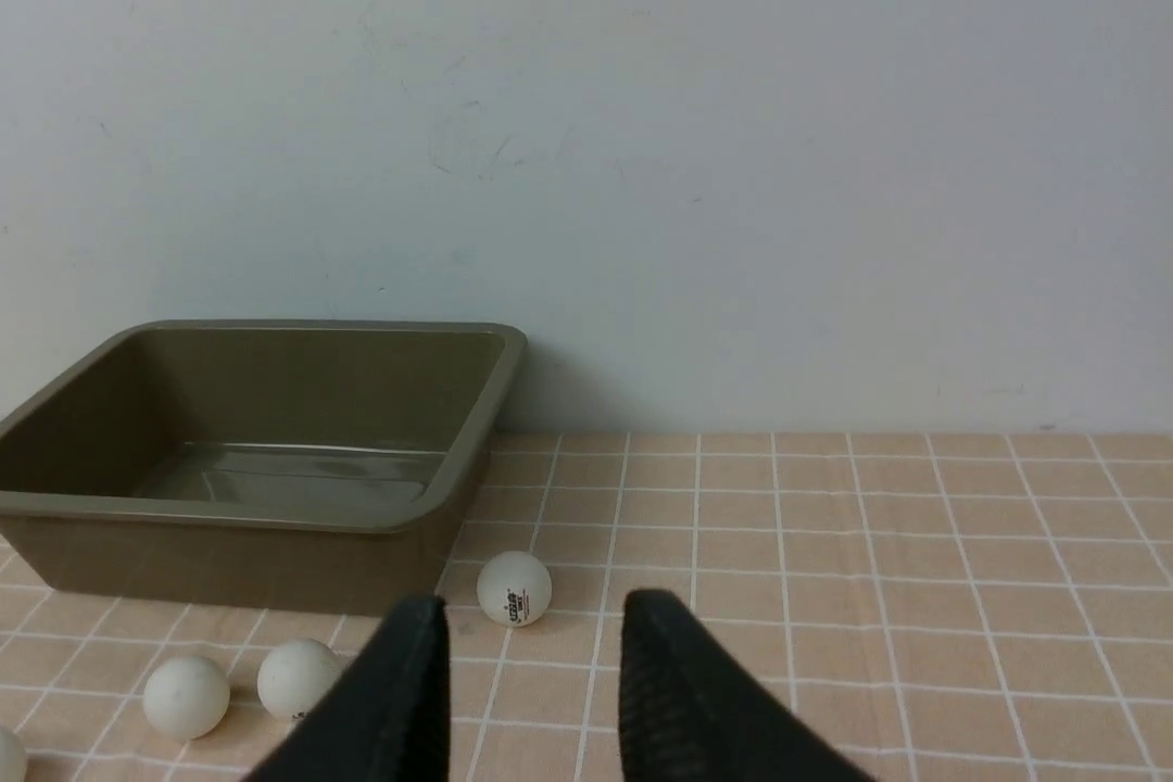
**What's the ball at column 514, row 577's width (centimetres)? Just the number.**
3.9

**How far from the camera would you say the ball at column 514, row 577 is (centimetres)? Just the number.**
51.1

